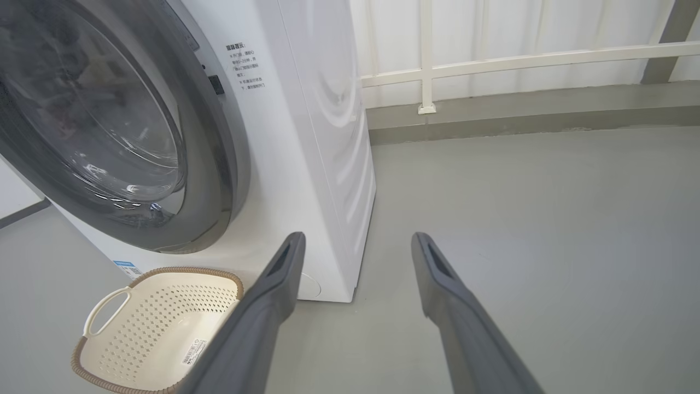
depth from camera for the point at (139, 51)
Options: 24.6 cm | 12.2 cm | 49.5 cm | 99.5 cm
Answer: 24.6 cm
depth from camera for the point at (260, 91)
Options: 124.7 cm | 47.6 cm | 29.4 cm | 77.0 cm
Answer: 29.4 cm
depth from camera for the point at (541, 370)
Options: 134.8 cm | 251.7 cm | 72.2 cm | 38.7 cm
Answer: 38.7 cm
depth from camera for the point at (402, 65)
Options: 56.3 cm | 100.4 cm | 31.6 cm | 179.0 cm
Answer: 100.4 cm
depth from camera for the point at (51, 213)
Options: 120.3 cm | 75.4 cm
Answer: 120.3 cm
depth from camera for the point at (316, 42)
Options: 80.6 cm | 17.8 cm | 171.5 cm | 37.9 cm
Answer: 37.9 cm
